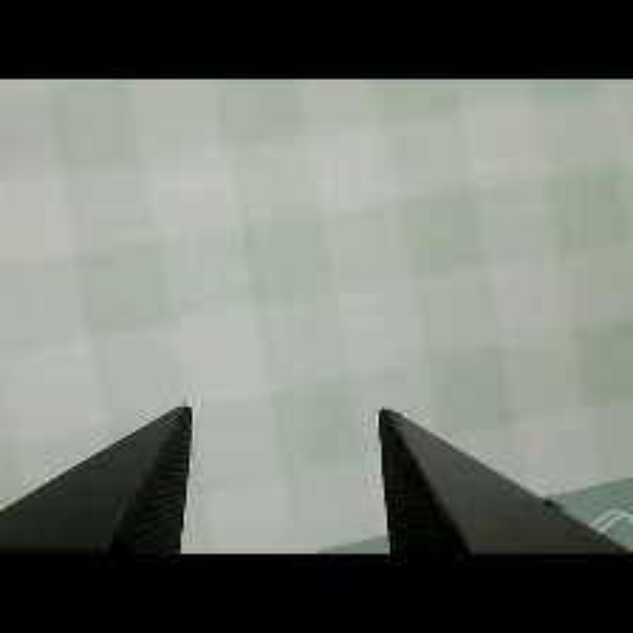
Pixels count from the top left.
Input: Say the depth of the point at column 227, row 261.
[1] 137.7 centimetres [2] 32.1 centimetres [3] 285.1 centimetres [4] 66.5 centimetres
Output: 2
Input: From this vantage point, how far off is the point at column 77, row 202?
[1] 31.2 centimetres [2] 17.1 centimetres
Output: 1
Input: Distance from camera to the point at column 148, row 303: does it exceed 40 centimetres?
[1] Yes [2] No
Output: 2
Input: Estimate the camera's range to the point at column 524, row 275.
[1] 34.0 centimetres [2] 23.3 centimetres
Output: 1
